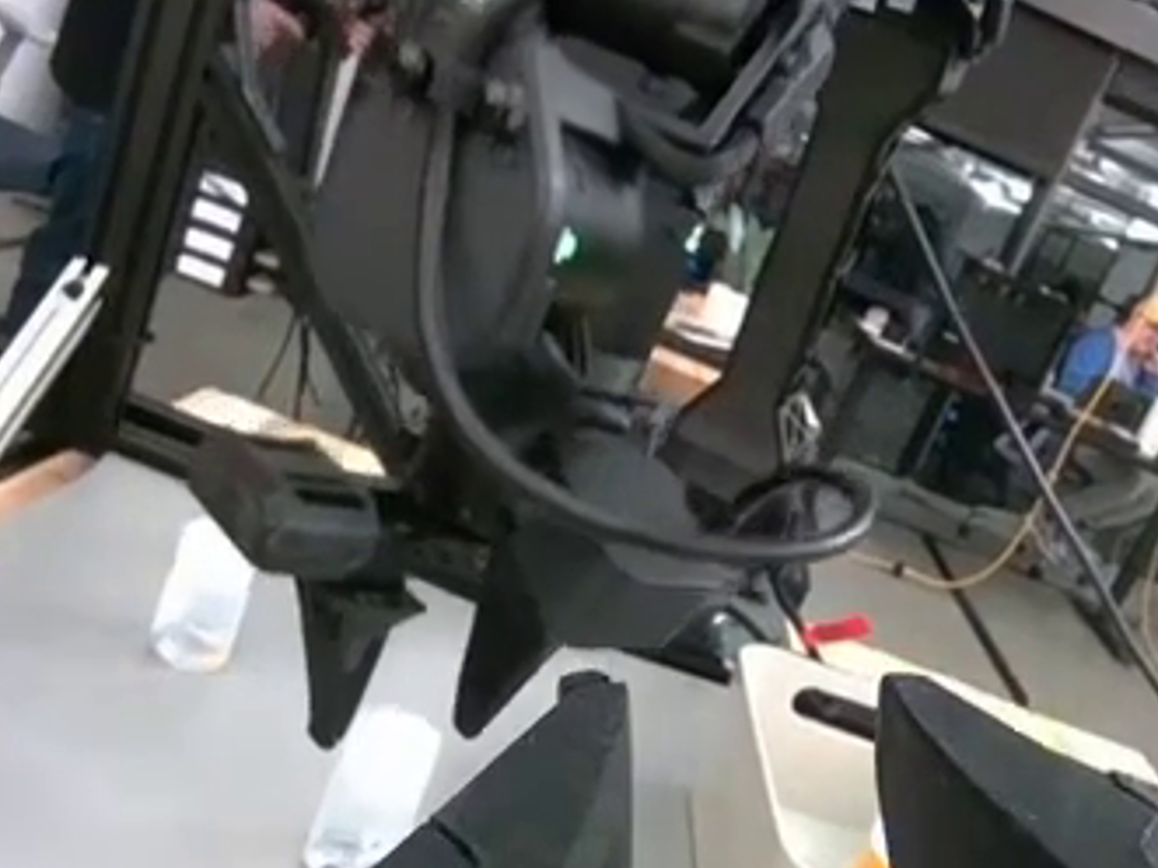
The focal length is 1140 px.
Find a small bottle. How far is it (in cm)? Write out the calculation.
Pixel: (208, 582)
Edges: (164, 583), (244, 610)
Size in the image = sqrt((244 - 164)**2 + (610 - 583)**2) = 84 px
True size ~ 3.5 cm
Distance from the camera = focal length * true size / size in the image = 1140 * 3.5 / 84 = 47.5 cm
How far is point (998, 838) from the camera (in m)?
0.08
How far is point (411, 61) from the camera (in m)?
0.25
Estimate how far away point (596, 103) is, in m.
0.27
